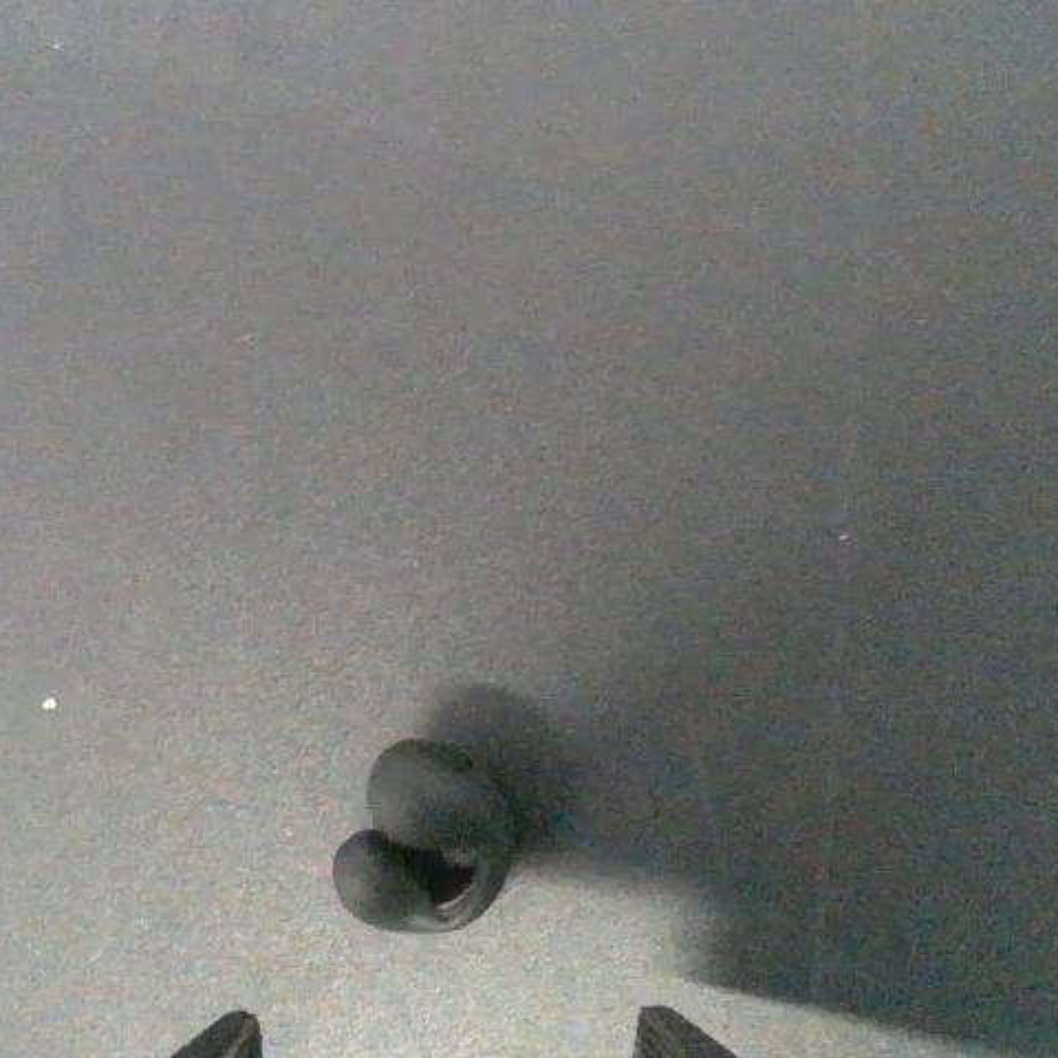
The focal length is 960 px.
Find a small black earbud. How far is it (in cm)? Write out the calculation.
Location: (417, 871)
Edge pixels: (393, 931), (468, 755)
Span in pixels = sqrt((468 - 393)^2 + (931 - 755)^2) = 191 px
Real span: about 2.5 cm
Depth = focal length * real span / span in pixels = 960 * 2.5 / 191 = 12.6 cm
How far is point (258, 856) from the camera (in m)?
0.15
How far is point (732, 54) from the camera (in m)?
0.13
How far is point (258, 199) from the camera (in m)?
0.16
